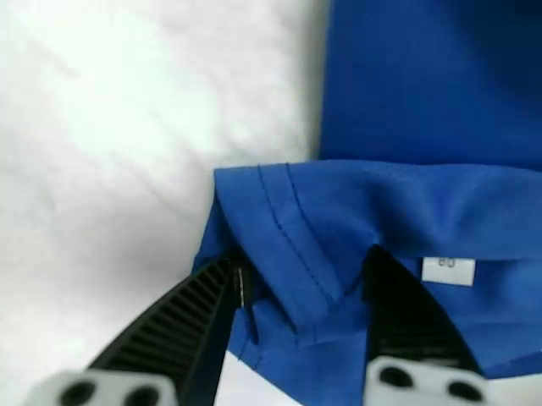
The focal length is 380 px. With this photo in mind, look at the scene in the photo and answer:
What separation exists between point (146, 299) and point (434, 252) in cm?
10.0

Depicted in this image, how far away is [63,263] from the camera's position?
0.132 metres

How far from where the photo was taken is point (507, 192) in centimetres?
11.4

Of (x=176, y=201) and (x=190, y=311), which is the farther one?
(x=176, y=201)

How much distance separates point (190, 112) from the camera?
0.111 m

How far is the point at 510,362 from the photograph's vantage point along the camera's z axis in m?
0.139

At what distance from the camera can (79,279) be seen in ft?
0.443

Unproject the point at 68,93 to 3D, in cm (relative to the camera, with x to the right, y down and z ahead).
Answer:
(-5.7, -3.1, 10.8)

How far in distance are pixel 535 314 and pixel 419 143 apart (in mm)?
70

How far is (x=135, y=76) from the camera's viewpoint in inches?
4.19

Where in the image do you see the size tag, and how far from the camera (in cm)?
[447,266], 12.5 cm

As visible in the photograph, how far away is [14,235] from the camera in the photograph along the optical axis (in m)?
0.127

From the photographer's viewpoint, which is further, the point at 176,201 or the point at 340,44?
the point at 176,201

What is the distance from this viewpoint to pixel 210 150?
116 mm

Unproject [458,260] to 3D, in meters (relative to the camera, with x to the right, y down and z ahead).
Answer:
(0.061, 0.018, 0.124)

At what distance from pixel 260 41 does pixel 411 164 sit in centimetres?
5.5

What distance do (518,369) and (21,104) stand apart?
18.8 centimetres
